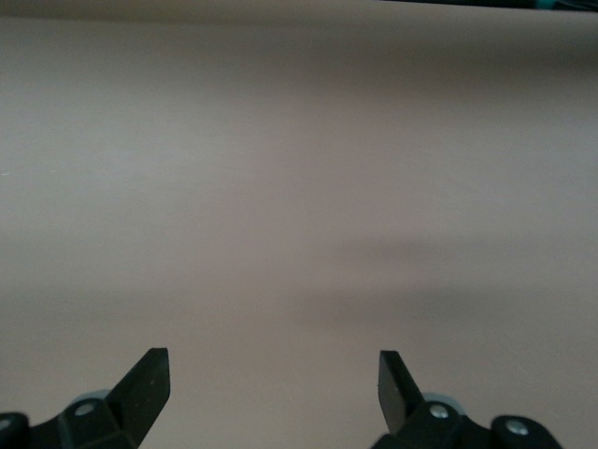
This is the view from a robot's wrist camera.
Relative to the camera, the spot at (461, 381) sits at a depth of 491 mm.
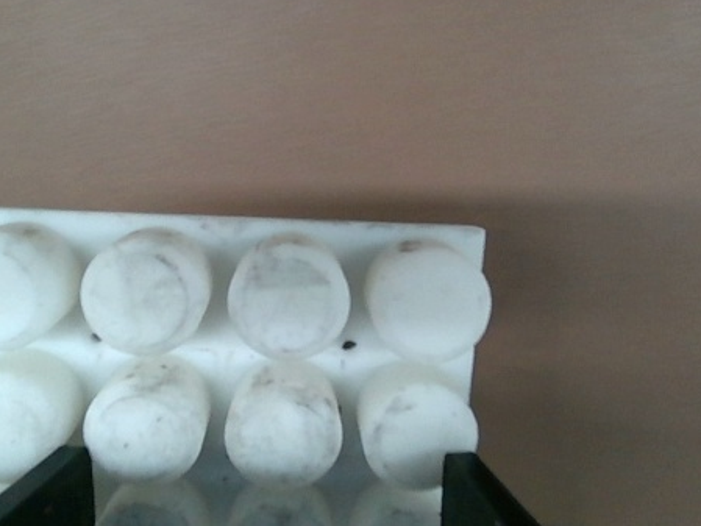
Relative to the camera, the spot at (644, 77) sits at a depth of 157 mm.
